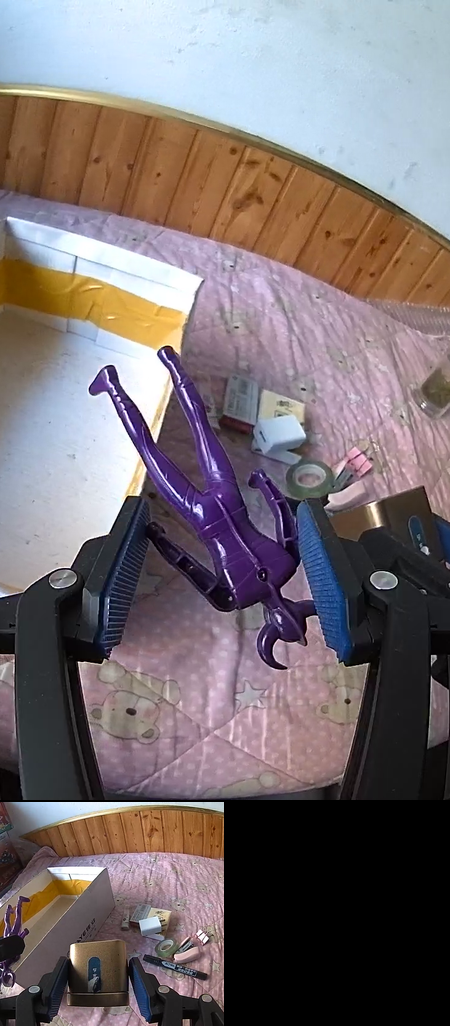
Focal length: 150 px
> The black marker at (174, 967) to the pink stapler at (187, 951), how far?
A. 1.5 inches B. 2.7 inches
A. 1.5 inches
> The white charger at (149, 927) to the spot at pixel (167, 967), how far?
A. 6.8 inches B. 3.5 inches
B. 3.5 inches
> The tape roll at (167, 948) to the gold tin at (97, 967), how far?
A. 4.2 inches B. 6.1 inches C. 12.6 inches D. 8.7 inches
D. 8.7 inches
> The spot at pixel (141, 988) to the spot at pixel (192, 921), how far?
A. 12.2 inches B. 97.5 inches C. 24.5 inches D. 48.8 inches
A. 12.2 inches
